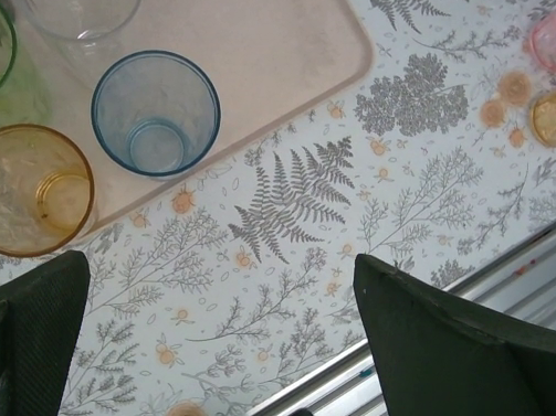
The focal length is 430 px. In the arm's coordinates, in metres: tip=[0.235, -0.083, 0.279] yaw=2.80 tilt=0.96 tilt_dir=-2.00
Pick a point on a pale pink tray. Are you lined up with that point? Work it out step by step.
Pale pink tray: at (258, 12)
Where the gripper would land if lowered vertically: (187, 249)
Gap right in the picture ≈ 0.070 m
Gap up in the picture ≈ 0.240 m
Picture right, in the arm's axes = (cos(yaw), sin(yaw)) = (cos(2.80), sin(2.80)) = (-0.942, 0.335)
Picture up, in the arm's axes = (-sin(yaw), cos(yaw)) = (-0.335, -0.942)
Move = gap right × picture right + gap up × picture up = 0.070 × (-0.942, 0.335) + 0.240 × (-0.335, -0.942) = (-0.146, -0.203) m
New position = tip + move = (0.235, -0.083) + (-0.146, -0.203) = (0.089, -0.286) m
Length of the move = √((-0.146)² + (-0.203)²) = 0.250 m
Lined up (within 0.02 m)? 0.250 ≥ 0.02, so no
